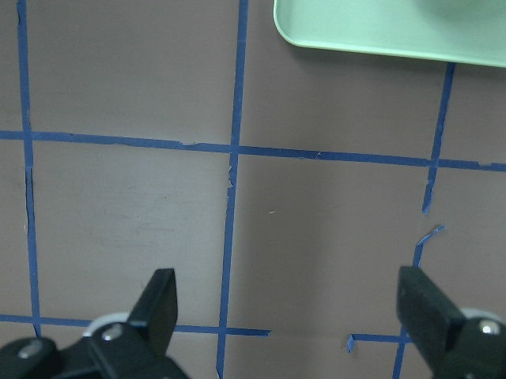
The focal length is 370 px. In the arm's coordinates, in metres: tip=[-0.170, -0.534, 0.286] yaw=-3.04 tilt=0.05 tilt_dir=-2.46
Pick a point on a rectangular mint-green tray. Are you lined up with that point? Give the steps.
Rectangular mint-green tray: pixel (451, 31)
Going straight down, the gripper lands at: (263, 178)
Gap right in the picture ≈ 0.209 m
Gap up in the picture ≈ 0.163 m
Picture right, in the arm's axes = (cos(yaw), sin(yaw)) = (cos(-3.04), sin(-3.04)) = (-0.995, -0.101)
Picture up, in the arm's axes = (-sin(yaw), cos(yaw)) = (0.101, -0.995)
Move = gap right · picture right + gap up · picture up = 0.209 · (-0.995, -0.101) + 0.163 · (0.101, -0.995) = (-0.191, -0.183) m
Target = tip + move = (-0.170, -0.534) + (-0.191, -0.183) = (-0.361, -0.717) m
Distance to move = √((-0.191)² + (-0.183)²) = 0.265 m
Lined up (within 0.02 m)? 0.265 ≥ 0.02, so no
